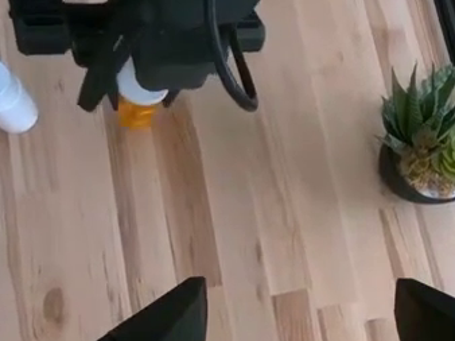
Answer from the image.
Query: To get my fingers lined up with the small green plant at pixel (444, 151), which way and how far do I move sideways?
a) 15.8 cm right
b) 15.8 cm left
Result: a
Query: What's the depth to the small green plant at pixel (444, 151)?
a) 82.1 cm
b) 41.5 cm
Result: b
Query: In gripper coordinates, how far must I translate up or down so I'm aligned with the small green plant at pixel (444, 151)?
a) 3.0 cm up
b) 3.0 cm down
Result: b
